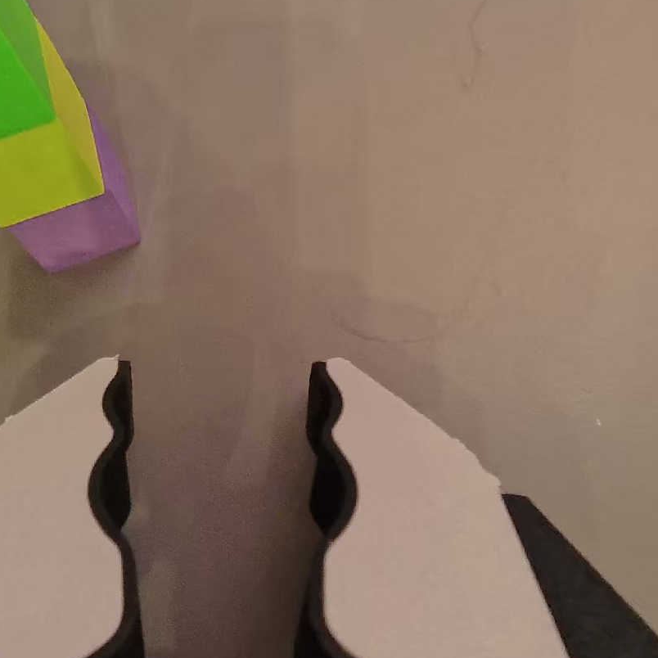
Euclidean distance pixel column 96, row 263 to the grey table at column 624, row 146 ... 127 mm
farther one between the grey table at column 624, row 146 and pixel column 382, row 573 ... The grey table at column 624, row 146
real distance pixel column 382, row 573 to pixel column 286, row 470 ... 69 mm
